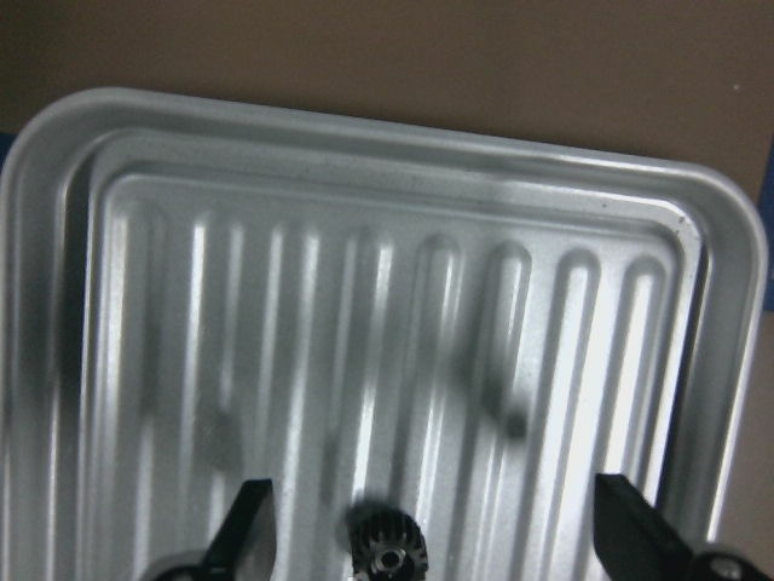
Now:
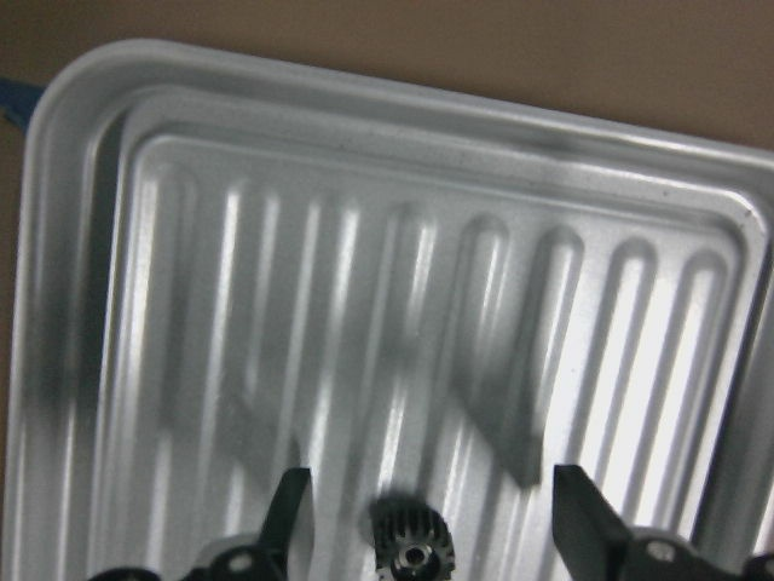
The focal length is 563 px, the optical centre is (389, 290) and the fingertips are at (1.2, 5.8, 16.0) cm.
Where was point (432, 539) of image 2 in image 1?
[405, 541]
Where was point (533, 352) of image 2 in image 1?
[492, 360]
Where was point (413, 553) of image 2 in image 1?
[388, 557]
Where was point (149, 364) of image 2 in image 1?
[126, 391]
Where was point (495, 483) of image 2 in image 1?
[462, 485]
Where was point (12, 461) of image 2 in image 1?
out of view
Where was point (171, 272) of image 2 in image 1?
[143, 303]
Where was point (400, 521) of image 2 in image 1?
[374, 527]
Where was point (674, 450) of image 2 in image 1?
[629, 444]
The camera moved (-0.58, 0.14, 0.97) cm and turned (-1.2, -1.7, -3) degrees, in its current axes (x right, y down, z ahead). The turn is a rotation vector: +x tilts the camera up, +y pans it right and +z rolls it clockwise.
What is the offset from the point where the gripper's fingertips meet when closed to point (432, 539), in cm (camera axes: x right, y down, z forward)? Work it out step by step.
In image 1: (405, 541)
Lens distortion: small
Without the rotation = (405, 541) rotated by (1.2, 1.7, 3) degrees = (409, 528)
Disparity in x = 409 - 432 = -23 px
Pixels from centre = 409 - 389 = 20 px
Depth = (focal length × move right - pixels from centre × move ahead) / disparity = (563 × (-0.58) - 20 × 0.97) / (-23) = (-326.54 - 19.4) / (-23) = -345.94 / (-23) = 15.0 cm
Right of the camera = (x - centre x) × depth / focal length = (432 - 389) × 15.0 / 563 = 1.1 cm
Down from the camera = (y - centre y) × depth / focal length = (539 - 290) × 15.0 / 563 = 6.6 cm
Offset = (right, down, depth) - fingertips = (1.1, 6.6, 15.0) - (1.2, 5.8, 16.0) = (-0.1, 0.8, -1.0) cm
Between the fingers? yes
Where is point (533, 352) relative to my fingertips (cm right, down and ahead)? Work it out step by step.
In image 1: (492, 360)
Lens distortion: small
Without the rotation = (492, 360) rotated by (1.2, 1.7, 3) degrees = (506, 354)
Disparity in x = 506 - 533 = -27 px
Pixels from centre = 506 - 389 = 117 px
Depth = (focal length × move right - pixels from centre × move ahead) / disparity = (563 × (-0.58) - 117 × 0.97) / (-27) = (-326.54 - 113.49) / (-27) = -440.03 / (-27) = 16.3 cm
Right of the camera = (x - centre x) × depth / focal length = (533 - 389) × 16.3 / 563 = 4.2 cm
Down from the camera = (y - centre y) × depth / focal length = (352 - 290) × 16.3 / 563 = 1.8 cm
Offset = (right, down, depth) - fingertips = (4.2, 1.8, 16.3) - (1.2, 5.8, 16.0) = (3.0, -4.0, 0.3) cm
Between the fingers? no
